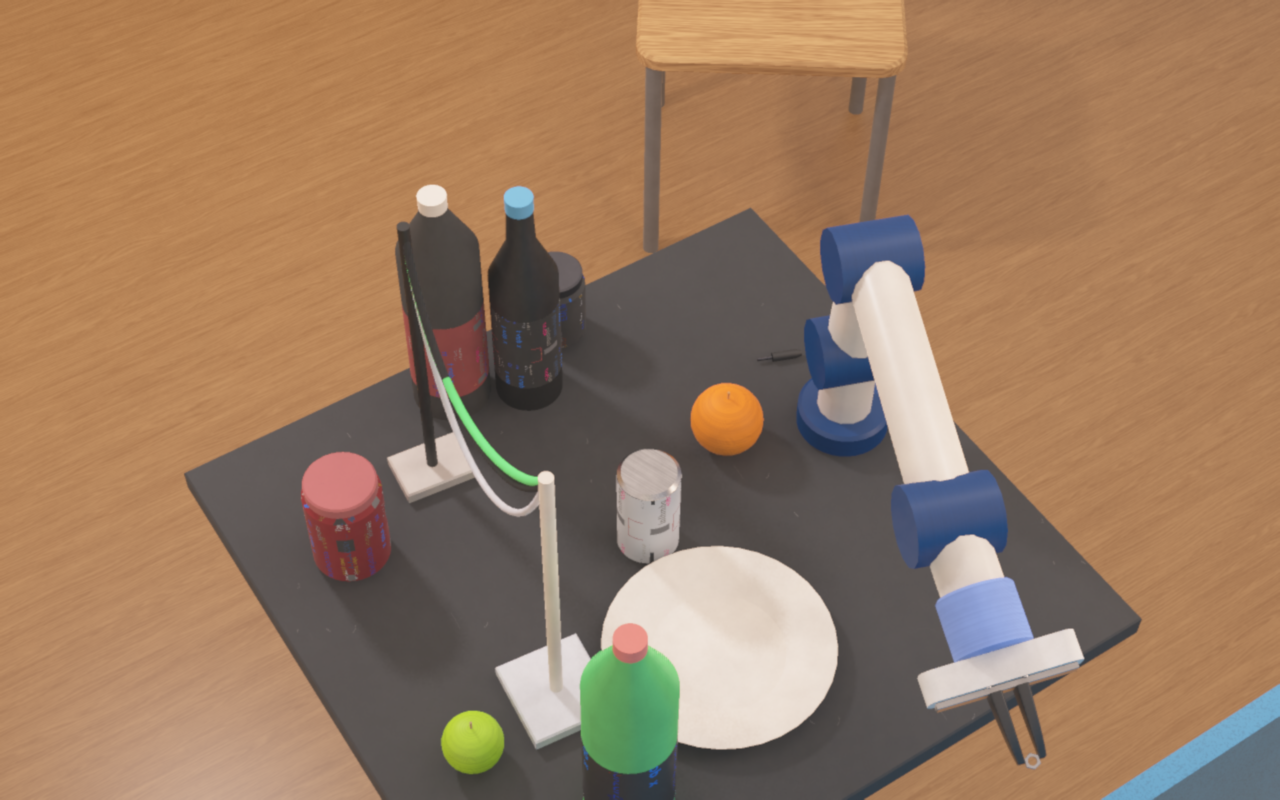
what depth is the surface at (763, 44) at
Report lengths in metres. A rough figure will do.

3.1

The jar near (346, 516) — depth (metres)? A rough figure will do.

2.0

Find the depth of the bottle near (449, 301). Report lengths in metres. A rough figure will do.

2.0

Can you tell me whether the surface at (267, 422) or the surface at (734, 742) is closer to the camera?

surface at (734, 742)

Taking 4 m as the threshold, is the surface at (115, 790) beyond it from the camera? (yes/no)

No.

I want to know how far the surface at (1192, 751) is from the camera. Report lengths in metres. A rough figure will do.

1.4

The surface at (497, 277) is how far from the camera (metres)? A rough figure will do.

2.0

